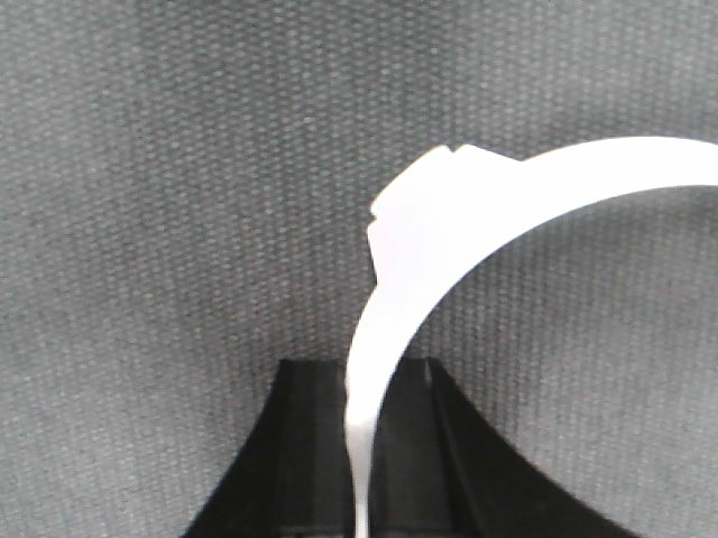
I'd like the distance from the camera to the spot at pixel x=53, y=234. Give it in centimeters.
About 11.1 cm.
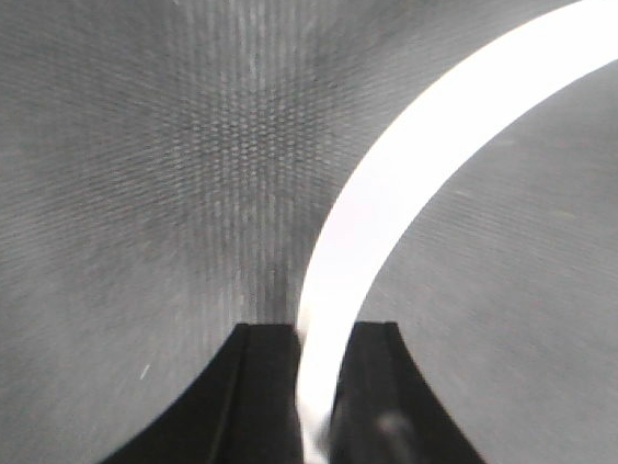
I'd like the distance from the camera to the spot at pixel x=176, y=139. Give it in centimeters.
About 14.2 cm.
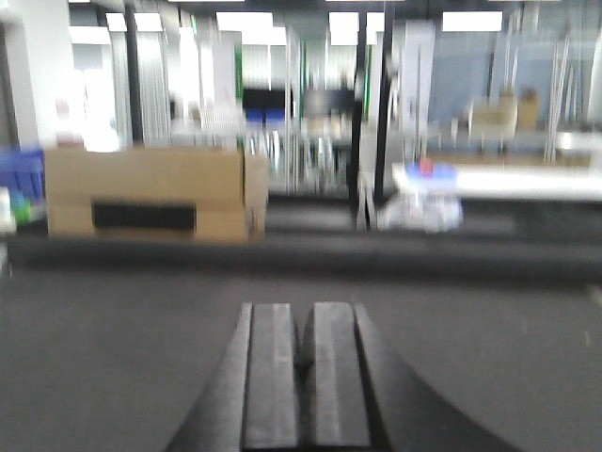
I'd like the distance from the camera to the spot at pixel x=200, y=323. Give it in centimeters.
About 82.8 cm.
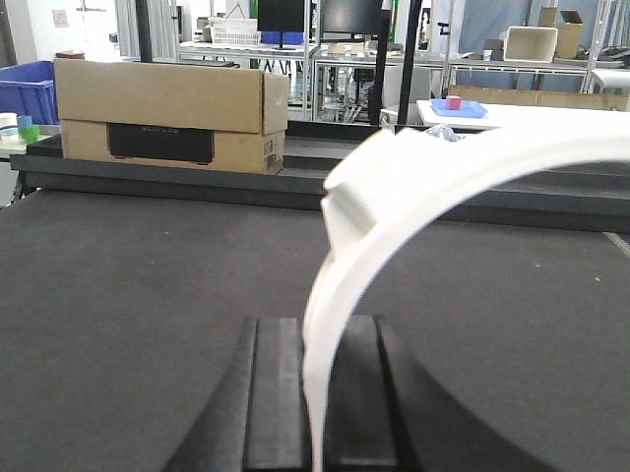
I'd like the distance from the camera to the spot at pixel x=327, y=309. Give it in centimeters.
About 8.3 cm.
